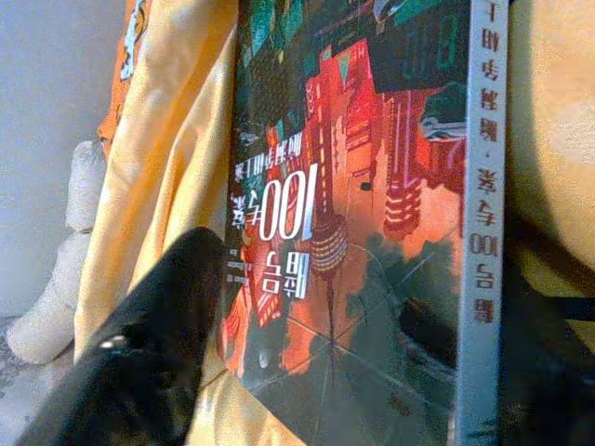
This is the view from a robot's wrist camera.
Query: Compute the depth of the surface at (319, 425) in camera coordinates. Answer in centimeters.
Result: 10.2 centimeters
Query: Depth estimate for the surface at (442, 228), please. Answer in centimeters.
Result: 7.0 centimeters
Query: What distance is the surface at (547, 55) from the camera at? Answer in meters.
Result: 0.074 meters
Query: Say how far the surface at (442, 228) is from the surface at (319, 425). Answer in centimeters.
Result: 6.6 centimeters
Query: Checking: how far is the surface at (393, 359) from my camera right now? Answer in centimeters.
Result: 8.0 centimeters
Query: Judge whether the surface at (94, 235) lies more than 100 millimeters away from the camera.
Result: yes
